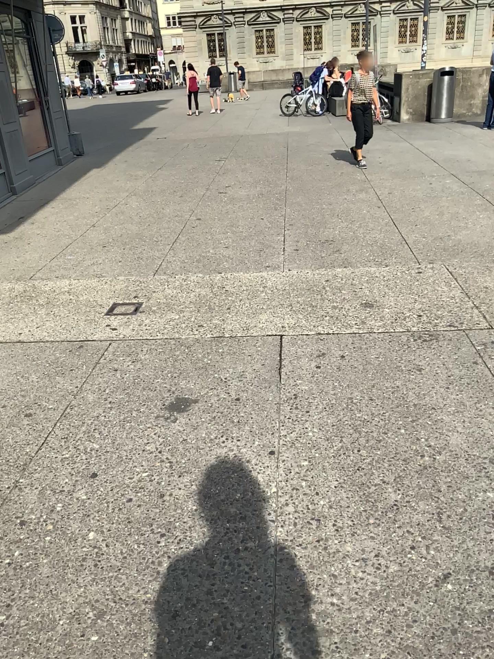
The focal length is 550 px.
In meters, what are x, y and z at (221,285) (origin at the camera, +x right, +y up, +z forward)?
(-0.20, 0.30, 4.43)

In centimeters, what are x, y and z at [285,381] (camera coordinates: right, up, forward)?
(22, -32, 298)

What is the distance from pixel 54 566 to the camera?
6.30 feet

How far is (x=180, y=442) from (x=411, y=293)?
224 cm

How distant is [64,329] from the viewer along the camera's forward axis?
3865 mm

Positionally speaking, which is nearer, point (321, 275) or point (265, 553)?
point (265, 553)

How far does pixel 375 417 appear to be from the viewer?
2.61m

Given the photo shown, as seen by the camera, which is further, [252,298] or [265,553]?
[252,298]

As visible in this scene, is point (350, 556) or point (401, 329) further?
point (401, 329)

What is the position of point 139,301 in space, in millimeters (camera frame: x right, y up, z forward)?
(-832, 164, 4266)

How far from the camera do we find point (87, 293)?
4504 millimetres

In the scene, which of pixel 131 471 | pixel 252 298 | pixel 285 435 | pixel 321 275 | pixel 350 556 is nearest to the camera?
pixel 350 556

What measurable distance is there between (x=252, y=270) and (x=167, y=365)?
5.45 ft

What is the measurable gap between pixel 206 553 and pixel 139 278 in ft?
10.3

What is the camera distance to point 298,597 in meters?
1.74

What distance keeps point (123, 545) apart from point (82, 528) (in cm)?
21

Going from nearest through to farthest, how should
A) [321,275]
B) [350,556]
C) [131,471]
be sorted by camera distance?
[350,556]
[131,471]
[321,275]

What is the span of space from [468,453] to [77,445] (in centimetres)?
175

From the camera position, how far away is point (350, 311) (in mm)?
3768

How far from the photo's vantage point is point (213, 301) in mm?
4156

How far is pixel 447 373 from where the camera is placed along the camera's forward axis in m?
2.94

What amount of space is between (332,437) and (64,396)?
4.84ft

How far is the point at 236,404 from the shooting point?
2809mm
